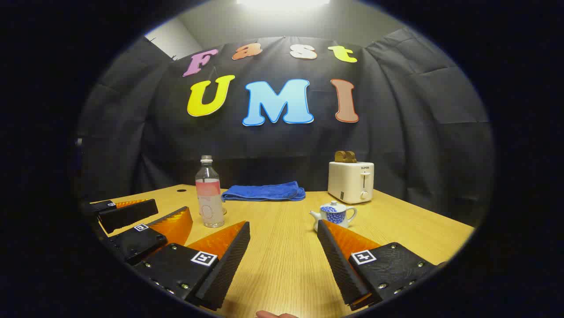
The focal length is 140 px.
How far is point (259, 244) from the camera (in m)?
0.238
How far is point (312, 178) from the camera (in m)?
0.691
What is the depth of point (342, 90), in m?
0.666
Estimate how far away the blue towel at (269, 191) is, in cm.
61.4
